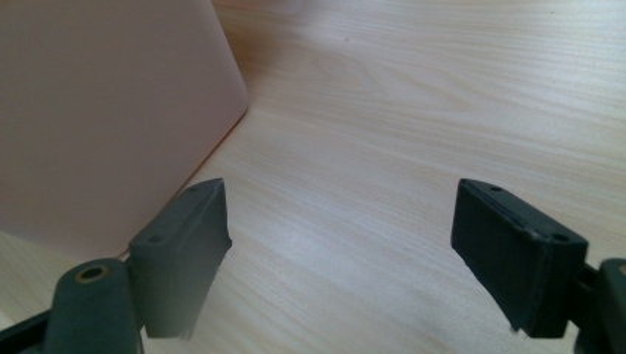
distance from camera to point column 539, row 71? 20.8 centimeters
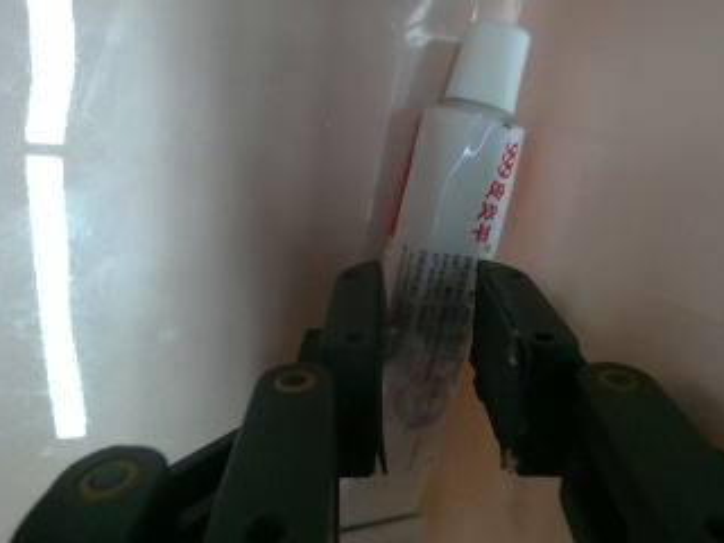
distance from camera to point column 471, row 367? 10.4 centimeters
